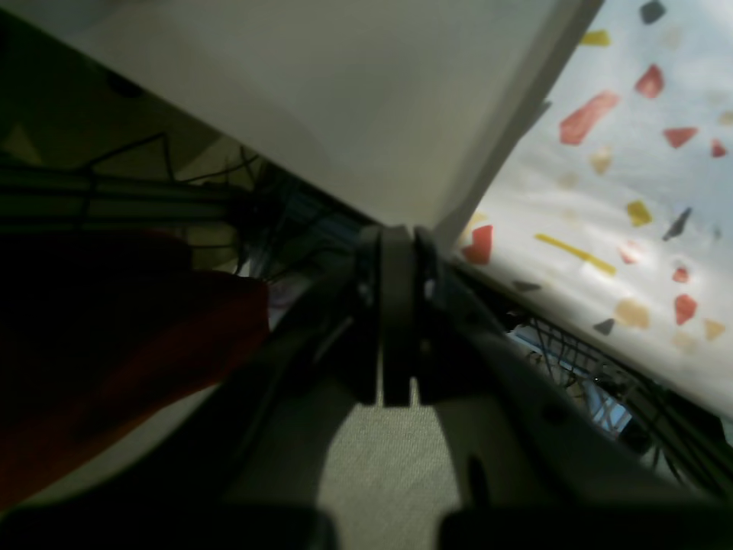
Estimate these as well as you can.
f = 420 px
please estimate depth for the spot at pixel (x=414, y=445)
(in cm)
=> 97.8 centimetres
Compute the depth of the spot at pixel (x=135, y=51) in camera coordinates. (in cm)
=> 17.2 centimetres
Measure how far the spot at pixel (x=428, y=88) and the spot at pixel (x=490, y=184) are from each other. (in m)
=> 0.043 metres
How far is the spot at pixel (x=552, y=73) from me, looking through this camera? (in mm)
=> 134 millimetres
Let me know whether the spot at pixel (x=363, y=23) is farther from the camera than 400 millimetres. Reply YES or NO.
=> NO
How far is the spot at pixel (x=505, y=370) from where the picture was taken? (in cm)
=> 7.0 centimetres
